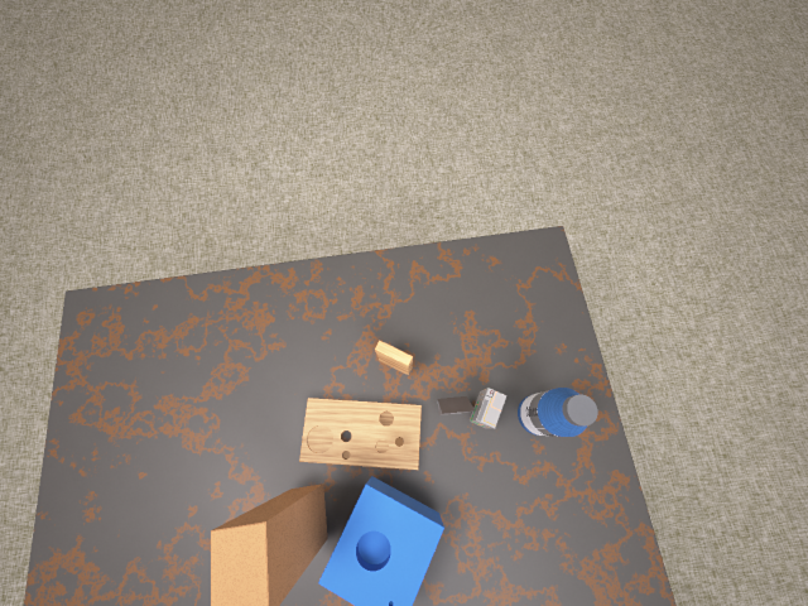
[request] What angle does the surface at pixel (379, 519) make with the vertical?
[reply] 90°.
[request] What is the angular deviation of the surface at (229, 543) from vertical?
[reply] 90°.
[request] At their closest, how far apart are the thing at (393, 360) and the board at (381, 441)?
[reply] 4 centimetres.
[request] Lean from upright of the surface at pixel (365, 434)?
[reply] 90°.
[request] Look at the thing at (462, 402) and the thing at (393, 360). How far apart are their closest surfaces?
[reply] 5 centimetres.
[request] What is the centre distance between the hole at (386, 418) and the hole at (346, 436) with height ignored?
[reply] 6 centimetres.
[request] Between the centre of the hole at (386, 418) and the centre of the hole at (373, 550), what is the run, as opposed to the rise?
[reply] 13 centimetres.
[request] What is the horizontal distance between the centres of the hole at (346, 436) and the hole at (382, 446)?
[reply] 5 centimetres.
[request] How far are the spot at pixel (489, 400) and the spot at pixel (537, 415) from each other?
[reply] 6 centimetres.
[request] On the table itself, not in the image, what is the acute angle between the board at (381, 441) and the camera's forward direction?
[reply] 85°.
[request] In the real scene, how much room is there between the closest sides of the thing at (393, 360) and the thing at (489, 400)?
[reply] 10 centimetres.
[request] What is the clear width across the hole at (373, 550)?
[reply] 4 centimetres.
